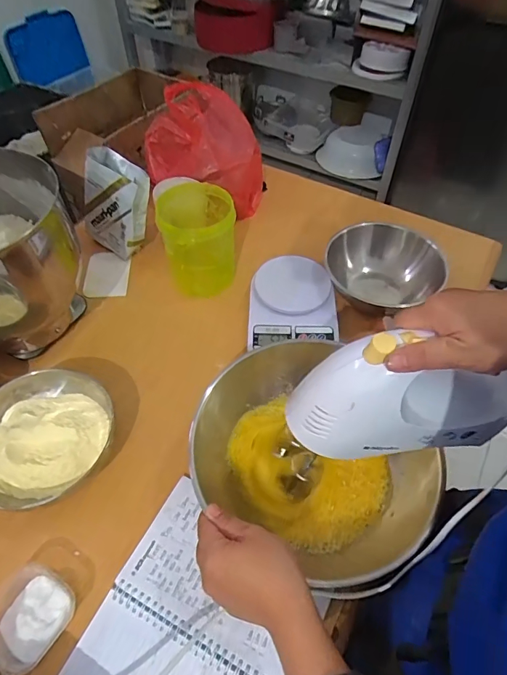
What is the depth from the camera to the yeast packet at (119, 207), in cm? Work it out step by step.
Opposite edges: (118, 153), (115, 254)
True span across the view ~ 17.7 cm
Span in pixels = sqrt((118 - 115)**2 + (254 - 153)**2) = 101 px
Focal length ~ 410 px
Depth = focal length * true span / span in pixels = 410 * 17.7 / 101 = 71.9 cm
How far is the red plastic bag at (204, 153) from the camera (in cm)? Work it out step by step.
Opposite edges: (167, 85), (251, 216)
True span across the view ~ 31.0 cm
Span in pixels = sqrt((251 - 167)**2 + (216 - 85)**2) = 156 px
Depth = focal length * true span / span in pixels = 410 * 31.0 / 156 = 81.5 cm
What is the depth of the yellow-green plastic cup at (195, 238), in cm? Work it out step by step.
Opposite edges: (195, 181), (195, 297)
True span across the view ~ 19.0 cm
Span in pixels = 297 - 181 = 116 px
Depth = focal length * true span / span in pixels = 410 * 19.0 / 116 = 67.2 cm
